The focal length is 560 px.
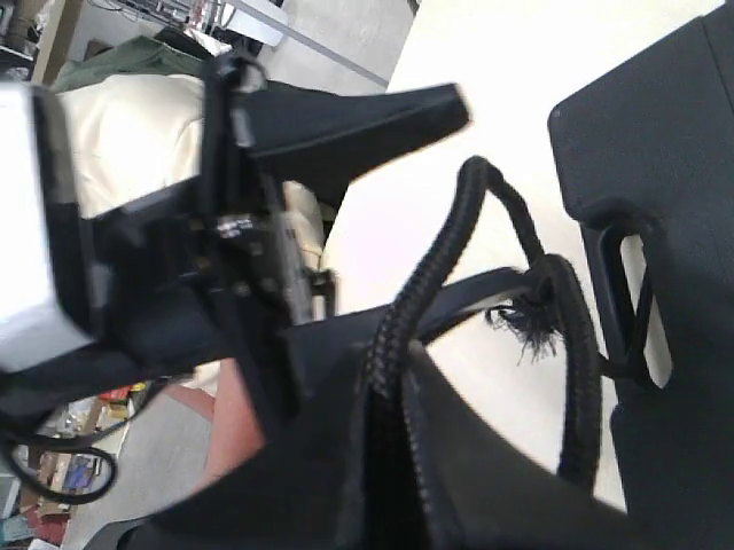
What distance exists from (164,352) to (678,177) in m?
0.262

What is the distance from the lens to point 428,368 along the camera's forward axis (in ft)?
0.331

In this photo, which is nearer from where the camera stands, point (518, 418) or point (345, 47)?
point (518, 418)

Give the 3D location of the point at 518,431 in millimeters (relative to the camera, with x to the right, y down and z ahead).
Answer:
(110, 128, 408)

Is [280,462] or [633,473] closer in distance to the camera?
[280,462]

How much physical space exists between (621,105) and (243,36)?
3955 millimetres

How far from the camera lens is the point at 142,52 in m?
1.076

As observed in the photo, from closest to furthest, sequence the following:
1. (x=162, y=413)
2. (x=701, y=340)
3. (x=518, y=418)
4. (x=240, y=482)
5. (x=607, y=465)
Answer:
(x=240, y=482)
(x=701, y=340)
(x=607, y=465)
(x=518, y=418)
(x=162, y=413)

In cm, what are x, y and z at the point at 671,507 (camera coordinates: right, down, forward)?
(14.1, 11.7, 26.3)

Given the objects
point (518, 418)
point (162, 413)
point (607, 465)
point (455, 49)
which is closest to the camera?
point (607, 465)

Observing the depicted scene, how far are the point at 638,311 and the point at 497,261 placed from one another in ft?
0.473

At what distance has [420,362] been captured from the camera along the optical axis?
103 mm

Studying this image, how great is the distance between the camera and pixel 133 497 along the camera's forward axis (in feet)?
11.452

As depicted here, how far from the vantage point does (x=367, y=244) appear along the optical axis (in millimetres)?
629

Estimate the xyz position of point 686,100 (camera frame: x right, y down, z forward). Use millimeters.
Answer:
(168, -80, 300)

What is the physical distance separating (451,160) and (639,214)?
25.3cm

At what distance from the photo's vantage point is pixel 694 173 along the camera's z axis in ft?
0.947

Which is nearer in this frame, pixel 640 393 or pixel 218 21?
pixel 640 393

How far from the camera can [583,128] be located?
35.0 cm

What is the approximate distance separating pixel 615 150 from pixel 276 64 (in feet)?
11.510

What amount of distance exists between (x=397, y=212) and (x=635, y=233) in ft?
0.948

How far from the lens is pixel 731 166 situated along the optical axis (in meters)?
0.274

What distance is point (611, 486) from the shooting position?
344 mm
